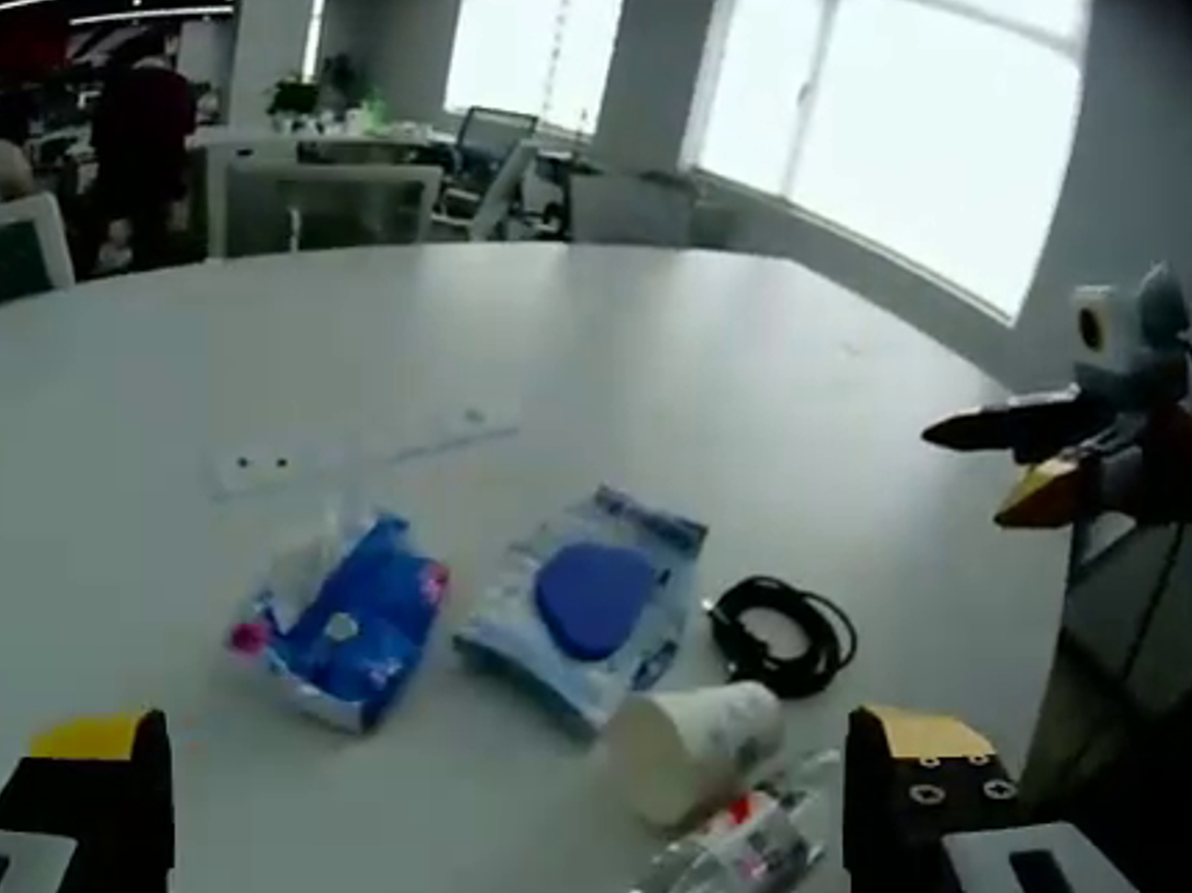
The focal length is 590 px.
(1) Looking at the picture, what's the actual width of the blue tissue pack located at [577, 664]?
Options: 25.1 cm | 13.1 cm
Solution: 13.1 cm
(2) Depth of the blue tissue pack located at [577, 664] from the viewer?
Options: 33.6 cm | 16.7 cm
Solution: 33.6 cm
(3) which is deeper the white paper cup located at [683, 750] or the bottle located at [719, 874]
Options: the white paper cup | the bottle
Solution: the white paper cup
